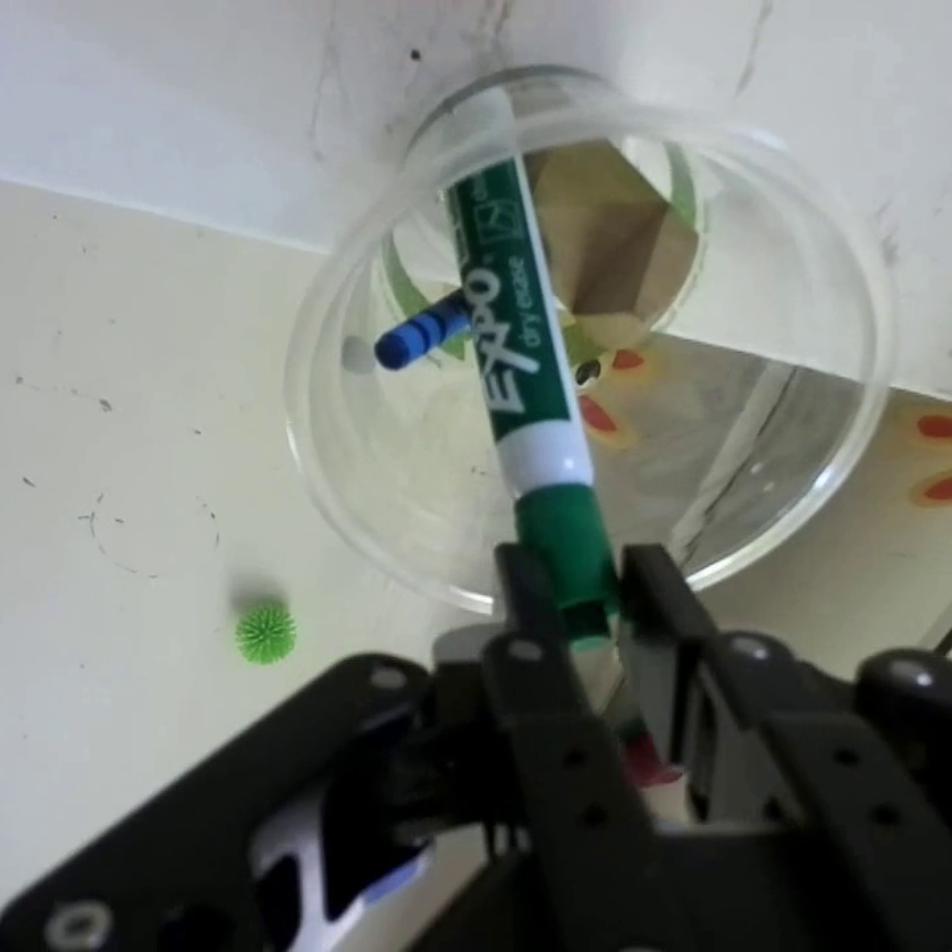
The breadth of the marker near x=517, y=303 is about 0.7 inches.
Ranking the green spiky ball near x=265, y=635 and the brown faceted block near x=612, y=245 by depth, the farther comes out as the green spiky ball.
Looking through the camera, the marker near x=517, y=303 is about 7.4 inches away.
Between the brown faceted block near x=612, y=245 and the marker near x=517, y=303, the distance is 1.3 inches.
